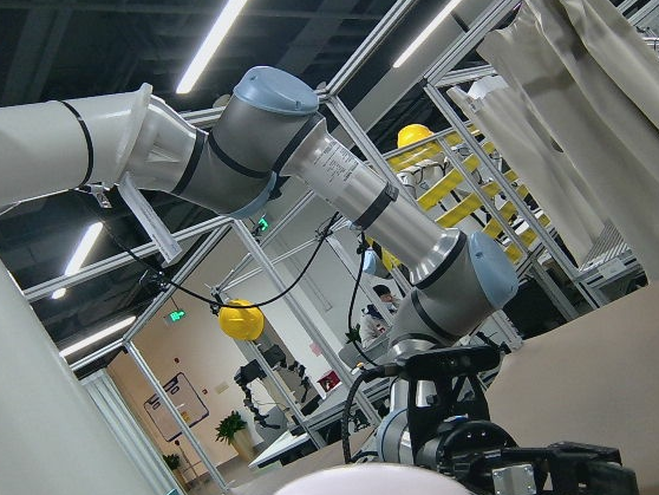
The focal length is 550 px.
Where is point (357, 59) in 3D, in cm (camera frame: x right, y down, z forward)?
(7.6, -51.6, 150.3)

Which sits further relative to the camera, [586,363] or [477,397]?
[586,363]

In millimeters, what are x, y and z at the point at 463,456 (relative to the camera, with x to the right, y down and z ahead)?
(109, 171, 446)

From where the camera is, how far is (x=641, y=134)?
165.0cm

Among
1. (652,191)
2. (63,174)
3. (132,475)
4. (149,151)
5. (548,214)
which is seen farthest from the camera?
(548,214)

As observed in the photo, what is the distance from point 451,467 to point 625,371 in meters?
0.667

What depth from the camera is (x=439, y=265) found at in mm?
757

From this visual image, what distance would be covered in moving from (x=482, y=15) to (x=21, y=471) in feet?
6.074

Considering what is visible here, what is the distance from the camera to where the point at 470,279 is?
2.467 feet

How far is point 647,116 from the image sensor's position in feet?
5.287

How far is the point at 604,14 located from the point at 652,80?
0.246 meters

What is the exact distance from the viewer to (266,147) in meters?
0.808

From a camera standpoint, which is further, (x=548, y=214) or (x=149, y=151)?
(x=548, y=214)

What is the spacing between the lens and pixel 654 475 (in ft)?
2.146

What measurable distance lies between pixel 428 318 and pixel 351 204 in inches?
7.86

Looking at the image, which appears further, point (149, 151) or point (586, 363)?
point (586, 363)

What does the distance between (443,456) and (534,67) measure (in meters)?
1.680

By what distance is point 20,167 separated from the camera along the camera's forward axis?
659 millimetres

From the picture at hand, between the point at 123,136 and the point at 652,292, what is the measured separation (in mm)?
1146

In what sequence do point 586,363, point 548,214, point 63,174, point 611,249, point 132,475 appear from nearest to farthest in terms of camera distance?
1. point 132,475
2. point 63,174
3. point 586,363
4. point 611,249
5. point 548,214

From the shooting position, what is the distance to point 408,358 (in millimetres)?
524

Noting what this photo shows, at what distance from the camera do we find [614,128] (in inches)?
66.06

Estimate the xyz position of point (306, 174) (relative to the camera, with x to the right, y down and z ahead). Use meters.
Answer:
(-0.035, -0.111, 0.824)
